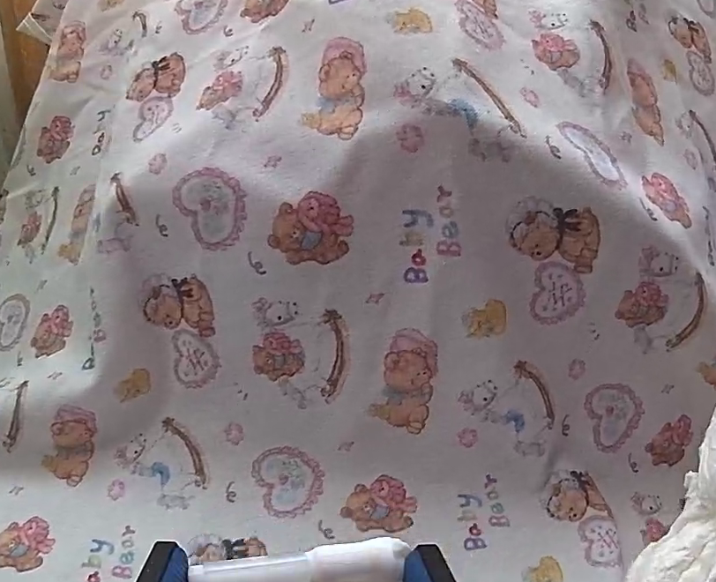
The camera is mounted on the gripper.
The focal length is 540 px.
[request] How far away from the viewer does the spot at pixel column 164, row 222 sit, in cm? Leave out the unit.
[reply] 22.5
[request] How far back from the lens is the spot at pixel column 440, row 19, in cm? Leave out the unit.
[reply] 21.0
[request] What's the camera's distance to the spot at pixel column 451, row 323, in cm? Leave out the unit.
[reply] 22.1
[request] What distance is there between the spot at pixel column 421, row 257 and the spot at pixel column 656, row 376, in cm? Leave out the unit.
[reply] 12.9
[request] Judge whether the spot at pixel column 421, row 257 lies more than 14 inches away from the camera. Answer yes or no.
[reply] No
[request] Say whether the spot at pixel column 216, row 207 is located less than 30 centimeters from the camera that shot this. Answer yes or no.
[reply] Yes
